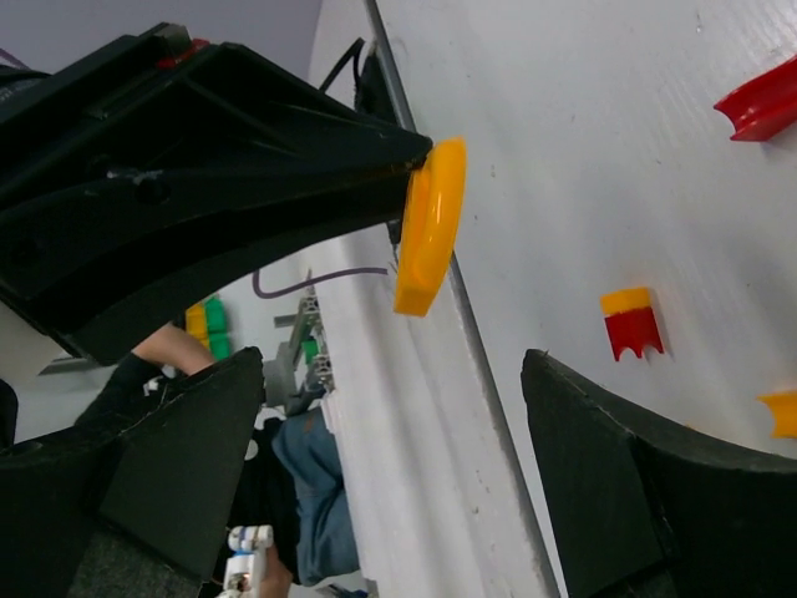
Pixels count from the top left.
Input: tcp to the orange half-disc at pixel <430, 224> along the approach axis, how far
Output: 18 mm
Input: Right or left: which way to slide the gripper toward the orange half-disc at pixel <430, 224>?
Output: right
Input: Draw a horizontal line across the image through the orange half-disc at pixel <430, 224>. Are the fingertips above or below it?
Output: below
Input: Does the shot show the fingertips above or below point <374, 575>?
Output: above
